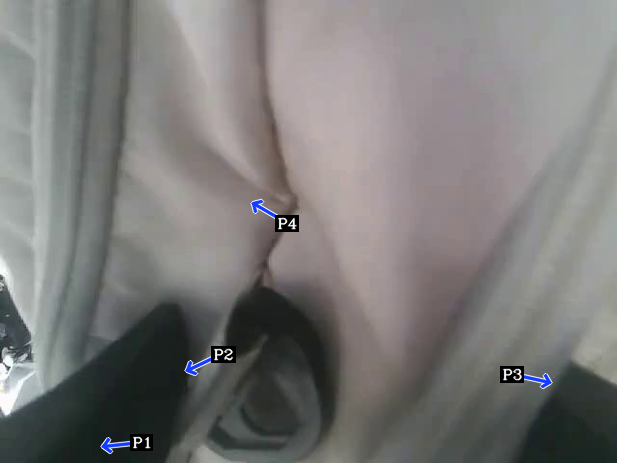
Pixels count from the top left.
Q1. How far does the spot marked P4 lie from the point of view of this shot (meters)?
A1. About 0.094 m.

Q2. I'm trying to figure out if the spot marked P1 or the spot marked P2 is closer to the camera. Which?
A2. The spot marked P1, by the look of it.

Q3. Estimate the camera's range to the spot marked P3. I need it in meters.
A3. The spot marked P3 sits about 0.077 m away.

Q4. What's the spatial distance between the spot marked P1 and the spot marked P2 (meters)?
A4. I'd say 0.030 m.

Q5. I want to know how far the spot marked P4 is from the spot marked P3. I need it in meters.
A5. That's roughly 0.060 m.

